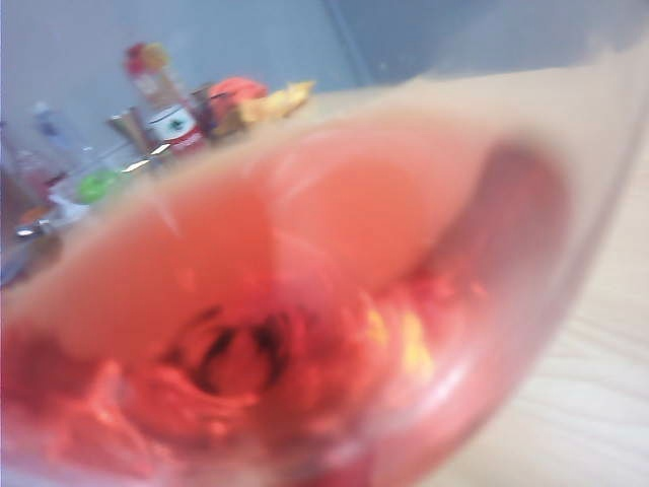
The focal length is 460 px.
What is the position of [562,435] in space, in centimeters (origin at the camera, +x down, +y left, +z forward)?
(10.2, -12.2, 24.3)

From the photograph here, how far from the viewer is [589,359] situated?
27.1 cm

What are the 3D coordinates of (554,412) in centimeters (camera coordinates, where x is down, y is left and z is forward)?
(9.4, -12.3, 25.5)

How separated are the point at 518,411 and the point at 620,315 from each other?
0.09 m

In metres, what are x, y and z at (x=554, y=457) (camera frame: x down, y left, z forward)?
(0.110, -0.114, 0.237)

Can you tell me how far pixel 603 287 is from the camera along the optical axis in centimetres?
30.7

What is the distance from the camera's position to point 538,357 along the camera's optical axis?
11.36 inches

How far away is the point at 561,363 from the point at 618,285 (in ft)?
0.24

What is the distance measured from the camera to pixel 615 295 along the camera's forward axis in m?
0.30

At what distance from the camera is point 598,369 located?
26.3 centimetres

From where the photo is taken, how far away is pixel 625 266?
12.34 inches

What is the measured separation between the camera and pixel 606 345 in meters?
0.27

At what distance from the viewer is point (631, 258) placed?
31.6 cm

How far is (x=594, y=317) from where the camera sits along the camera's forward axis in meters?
0.29
